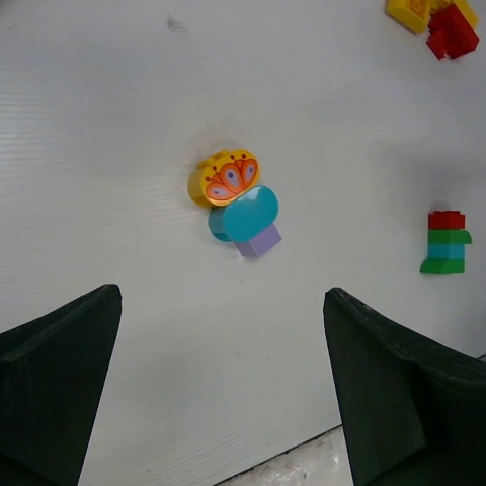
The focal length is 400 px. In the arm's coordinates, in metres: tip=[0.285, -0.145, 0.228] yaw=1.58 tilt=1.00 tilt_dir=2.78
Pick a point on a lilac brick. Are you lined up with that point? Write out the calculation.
Lilac brick: at (265, 240)
Where the gripper would land if it went straight down: (104, 273)
Gap right in the image ≈ 0.137 m
Gap up in the image ≈ 0.030 m
Image right, in the arm's axes = (cos(yaw), sin(yaw)) = (cos(1.58), sin(1.58)) = (-0.009, 1.000)
Image up, in the arm's axes = (-sin(yaw), cos(yaw)) = (-1.000, -0.009)
Move = gap right × image right + gap up × image up = 0.137 × (-0.009, 1.000) + 0.030 × (-1.000, -0.009) = (-0.031, 0.137) m
New position = tip + move = (0.285, -0.145) + (-0.031, 0.137) = (0.254, -0.008) m
Distance to move = √((-0.031)² + 0.137²) = 0.140 m
Lined up (within 0.02 m)? 0.140 ≥ 0.02, so no
